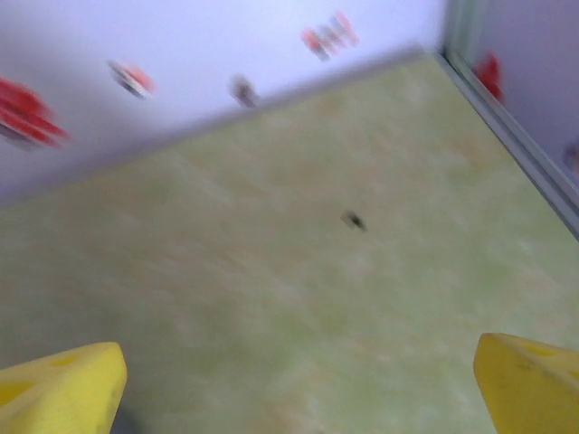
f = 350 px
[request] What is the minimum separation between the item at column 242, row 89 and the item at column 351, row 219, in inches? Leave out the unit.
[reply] 9.4
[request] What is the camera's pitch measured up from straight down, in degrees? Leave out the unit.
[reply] 33
